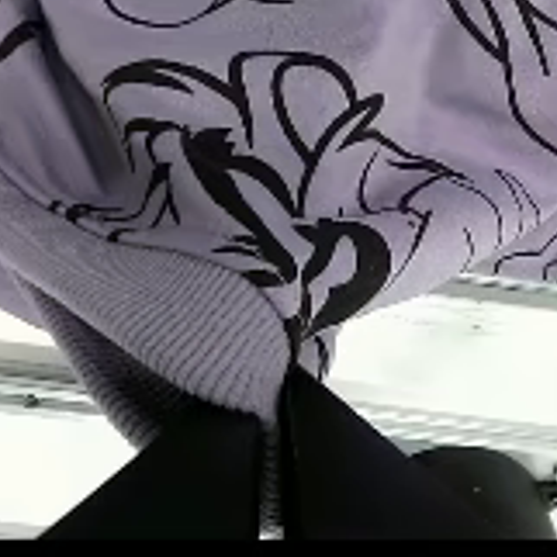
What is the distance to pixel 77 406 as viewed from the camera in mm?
429

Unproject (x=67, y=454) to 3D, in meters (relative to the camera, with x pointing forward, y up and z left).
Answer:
(0.446, -0.100, 0.119)

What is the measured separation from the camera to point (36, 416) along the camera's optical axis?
0.433 metres

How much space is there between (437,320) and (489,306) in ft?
0.087

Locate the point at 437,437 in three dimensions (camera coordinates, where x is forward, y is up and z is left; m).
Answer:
(0.437, -0.088, -0.088)

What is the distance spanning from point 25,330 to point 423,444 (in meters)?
0.223

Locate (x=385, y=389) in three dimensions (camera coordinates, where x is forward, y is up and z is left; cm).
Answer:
(42.5, -5.9, -5.7)

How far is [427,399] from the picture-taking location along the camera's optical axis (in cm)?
42.8

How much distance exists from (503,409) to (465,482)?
4.6 cm

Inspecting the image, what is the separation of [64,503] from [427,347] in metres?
0.231

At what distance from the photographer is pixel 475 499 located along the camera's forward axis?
1.323 feet

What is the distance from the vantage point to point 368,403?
1.406ft

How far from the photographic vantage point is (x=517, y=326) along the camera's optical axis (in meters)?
0.408

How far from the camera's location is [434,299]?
0.401 metres

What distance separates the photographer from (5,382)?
16.65 inches

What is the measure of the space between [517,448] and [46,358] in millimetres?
260

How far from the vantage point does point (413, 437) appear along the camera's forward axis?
438 millimetres
